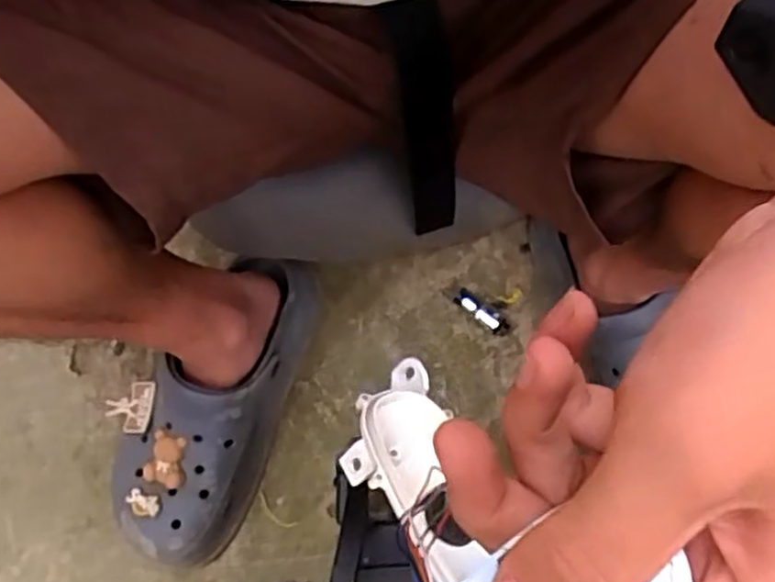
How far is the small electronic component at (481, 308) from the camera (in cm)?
65.4
